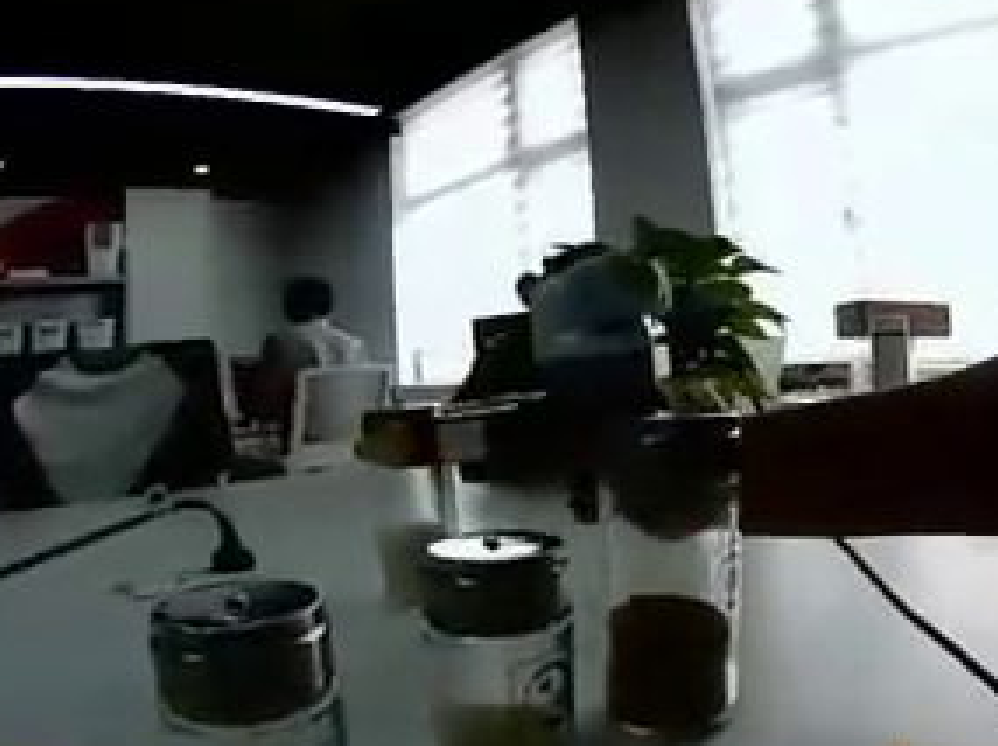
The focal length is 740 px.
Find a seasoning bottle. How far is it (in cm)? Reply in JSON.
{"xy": [499, 611], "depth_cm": 20.2}
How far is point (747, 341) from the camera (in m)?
1.211
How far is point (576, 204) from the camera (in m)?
3.291
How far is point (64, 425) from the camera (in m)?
1.084
